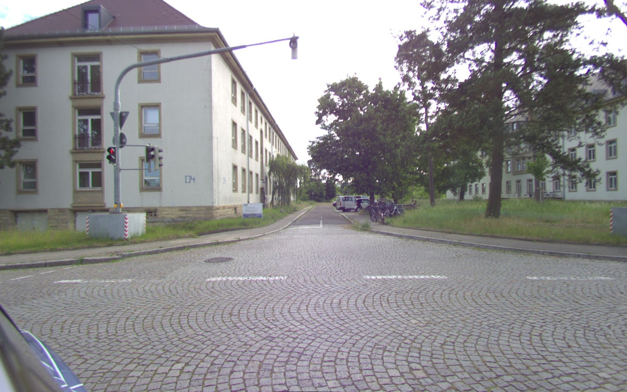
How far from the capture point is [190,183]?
21298 mm

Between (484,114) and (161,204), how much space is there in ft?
62.5

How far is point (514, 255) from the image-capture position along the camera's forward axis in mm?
8380

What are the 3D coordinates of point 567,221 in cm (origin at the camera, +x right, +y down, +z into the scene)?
(1217, 120, 1529)

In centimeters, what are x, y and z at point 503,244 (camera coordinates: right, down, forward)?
(595, 148, 994)

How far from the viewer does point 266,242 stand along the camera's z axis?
11552 mm

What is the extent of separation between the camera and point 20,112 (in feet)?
72.0

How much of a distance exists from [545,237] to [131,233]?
14102mm

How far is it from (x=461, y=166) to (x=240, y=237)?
49015mm

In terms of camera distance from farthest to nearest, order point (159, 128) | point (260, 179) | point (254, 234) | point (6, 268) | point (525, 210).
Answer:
point (260, 179)
point (159, 128)
point (525, 210)
point (254, 234)
point (6, 268)

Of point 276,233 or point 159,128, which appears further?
point 159,128

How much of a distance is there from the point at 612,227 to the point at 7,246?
2044 cm

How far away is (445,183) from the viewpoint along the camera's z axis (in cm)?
6069

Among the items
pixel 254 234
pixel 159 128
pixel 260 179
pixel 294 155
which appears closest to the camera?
pixel 254 234

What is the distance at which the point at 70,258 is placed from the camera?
29.8ft

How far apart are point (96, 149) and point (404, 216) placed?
20.7 metres

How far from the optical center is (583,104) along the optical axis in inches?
643

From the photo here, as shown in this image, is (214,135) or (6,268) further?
(214,135)

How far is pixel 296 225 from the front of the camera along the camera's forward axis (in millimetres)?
19340

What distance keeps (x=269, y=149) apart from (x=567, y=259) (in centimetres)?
3864

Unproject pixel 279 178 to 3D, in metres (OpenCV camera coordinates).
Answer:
(-3.66, -1.98, 40.30)

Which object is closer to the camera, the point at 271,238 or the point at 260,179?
the point at 271,238

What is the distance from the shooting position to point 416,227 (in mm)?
14863
